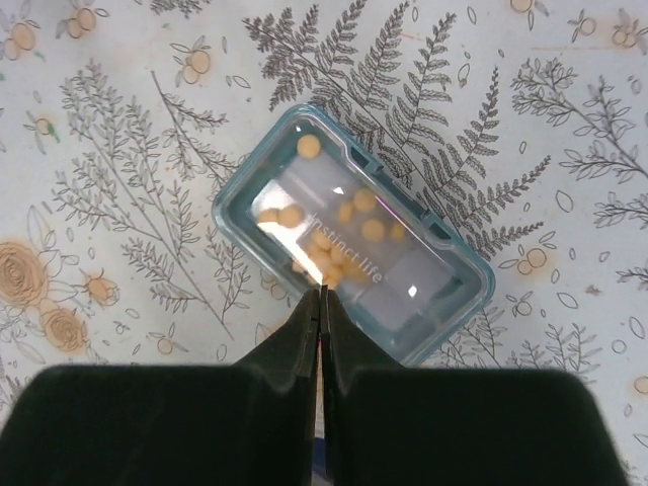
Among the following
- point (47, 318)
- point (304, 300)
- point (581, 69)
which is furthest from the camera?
point (47, 318)

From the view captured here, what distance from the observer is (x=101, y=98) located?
19.5 centimetres

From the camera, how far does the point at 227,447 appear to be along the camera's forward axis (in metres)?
0.031

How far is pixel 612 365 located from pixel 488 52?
0.494 ft

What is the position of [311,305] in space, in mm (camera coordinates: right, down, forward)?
(-4, 18, 124)

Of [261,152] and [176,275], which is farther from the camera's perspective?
[176,275]

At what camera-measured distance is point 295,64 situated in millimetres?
176

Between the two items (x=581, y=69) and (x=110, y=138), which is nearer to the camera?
(x=581, y=69)

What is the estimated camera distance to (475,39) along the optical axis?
162mm

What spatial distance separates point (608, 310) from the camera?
176 millimetres

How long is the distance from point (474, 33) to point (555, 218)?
85 mm

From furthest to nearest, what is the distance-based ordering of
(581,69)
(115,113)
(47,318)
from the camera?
(47,318), (115,113), (581,69)

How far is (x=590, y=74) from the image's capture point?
0.158 metres

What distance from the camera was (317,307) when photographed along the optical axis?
0.123 meters

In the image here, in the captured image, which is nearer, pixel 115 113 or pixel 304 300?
pixel 304 300

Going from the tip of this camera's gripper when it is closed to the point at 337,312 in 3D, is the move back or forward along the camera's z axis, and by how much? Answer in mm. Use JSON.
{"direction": "back", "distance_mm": 33}

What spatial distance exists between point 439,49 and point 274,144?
0.262 ft

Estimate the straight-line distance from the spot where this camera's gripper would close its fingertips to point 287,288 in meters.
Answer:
0.038

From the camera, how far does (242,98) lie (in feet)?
0.603

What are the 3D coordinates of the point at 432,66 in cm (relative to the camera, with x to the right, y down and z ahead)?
(4.6, -7.7, 16.7)

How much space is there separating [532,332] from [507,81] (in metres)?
0.112

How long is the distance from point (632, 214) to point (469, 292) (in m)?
0.076

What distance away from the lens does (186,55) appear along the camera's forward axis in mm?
184

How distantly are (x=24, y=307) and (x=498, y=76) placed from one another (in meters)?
0.279

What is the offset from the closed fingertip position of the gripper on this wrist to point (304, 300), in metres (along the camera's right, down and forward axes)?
(-0.005, -0.002, -0.018)

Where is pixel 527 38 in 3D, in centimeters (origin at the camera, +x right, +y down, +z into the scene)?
(8.2, -8.4, 15.9)

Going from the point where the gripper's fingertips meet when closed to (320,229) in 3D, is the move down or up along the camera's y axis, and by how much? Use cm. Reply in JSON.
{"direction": "up", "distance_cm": 2.7}
